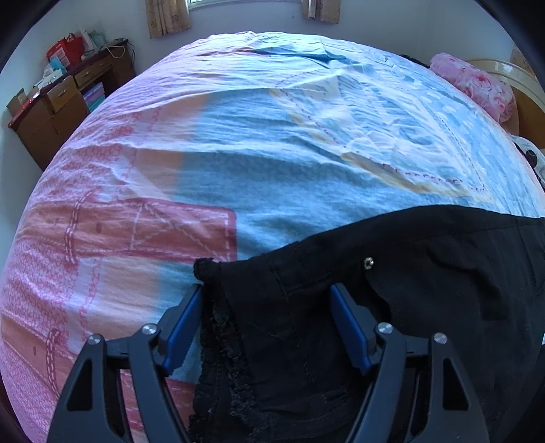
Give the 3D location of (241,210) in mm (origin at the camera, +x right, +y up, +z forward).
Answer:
(-16, 15, 135)

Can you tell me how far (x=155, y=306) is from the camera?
101 millimetres

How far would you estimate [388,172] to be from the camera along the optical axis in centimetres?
15.8

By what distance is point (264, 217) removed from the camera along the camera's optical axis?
133 mm

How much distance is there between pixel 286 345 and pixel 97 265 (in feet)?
0.417

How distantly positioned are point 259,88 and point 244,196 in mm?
173

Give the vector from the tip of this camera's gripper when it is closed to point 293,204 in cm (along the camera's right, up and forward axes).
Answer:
(1.8, 5.4, 0.9)

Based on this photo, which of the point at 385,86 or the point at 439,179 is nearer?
the point at 439,179

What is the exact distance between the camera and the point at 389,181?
0.503 ft

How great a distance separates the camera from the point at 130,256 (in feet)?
0.367

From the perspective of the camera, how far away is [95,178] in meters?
0.132

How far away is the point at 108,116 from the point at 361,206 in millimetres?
295

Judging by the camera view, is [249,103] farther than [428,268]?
Yes

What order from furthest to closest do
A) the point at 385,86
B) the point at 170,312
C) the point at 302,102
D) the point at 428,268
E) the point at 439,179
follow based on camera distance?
the point at 385,86 → the point at 302,102 → the point at 439,179 → the point at 428,268 → the point at 170,312

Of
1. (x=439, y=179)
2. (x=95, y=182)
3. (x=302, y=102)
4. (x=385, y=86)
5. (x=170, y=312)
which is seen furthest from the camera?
(x=385, y=86)

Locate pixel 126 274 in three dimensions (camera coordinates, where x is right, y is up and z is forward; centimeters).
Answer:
(-8.6, -2.5, 10.6)

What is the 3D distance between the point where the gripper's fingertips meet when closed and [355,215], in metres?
0.078

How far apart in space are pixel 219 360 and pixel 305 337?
0.044 metres

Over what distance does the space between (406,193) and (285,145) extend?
0.113 meters

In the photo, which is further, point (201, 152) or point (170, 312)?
point (201, 152)

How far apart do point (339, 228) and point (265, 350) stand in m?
0.079

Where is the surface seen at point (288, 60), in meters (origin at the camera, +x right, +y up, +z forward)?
(0.046, 0.353, 0.316)

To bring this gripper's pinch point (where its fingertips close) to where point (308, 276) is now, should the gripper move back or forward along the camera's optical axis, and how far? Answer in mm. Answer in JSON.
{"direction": "back", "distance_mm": 28}

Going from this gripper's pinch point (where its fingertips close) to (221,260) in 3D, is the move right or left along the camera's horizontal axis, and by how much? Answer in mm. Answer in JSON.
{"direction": "left", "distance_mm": 26}

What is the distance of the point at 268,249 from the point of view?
0.405ft

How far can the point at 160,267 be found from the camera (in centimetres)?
11.2

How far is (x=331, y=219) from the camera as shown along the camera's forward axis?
5.29 inches
